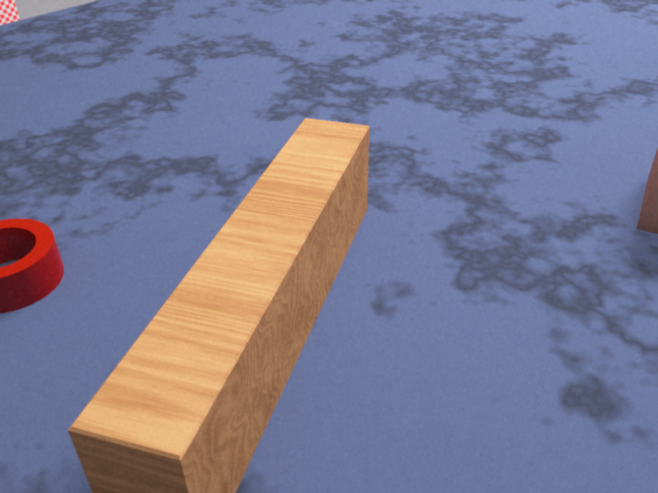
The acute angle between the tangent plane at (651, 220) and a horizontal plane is 90°.
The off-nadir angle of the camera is 54°.
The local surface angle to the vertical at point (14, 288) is 0°.
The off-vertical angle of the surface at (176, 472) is 0°.
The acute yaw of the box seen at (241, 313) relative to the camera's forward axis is 17°.
